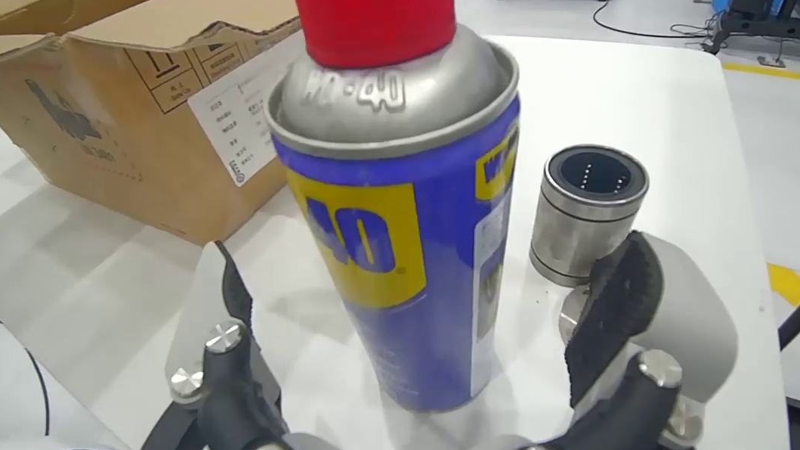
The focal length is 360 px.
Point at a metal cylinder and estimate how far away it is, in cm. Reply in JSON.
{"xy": [586, 211], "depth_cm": 17.8}
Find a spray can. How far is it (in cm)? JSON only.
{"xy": [402, 218], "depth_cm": 8.3}
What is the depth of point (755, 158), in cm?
124.0
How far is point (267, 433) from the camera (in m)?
0.067
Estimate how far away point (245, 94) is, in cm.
26.3
